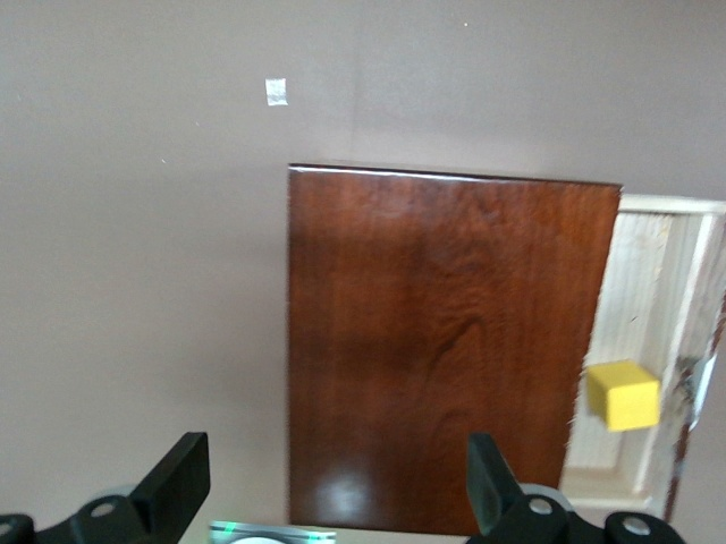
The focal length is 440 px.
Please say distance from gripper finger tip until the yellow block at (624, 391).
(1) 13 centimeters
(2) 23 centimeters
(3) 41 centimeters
(3) 41 centimeters
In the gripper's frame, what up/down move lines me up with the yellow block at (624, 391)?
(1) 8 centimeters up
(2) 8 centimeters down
(2) 8 centimeters down
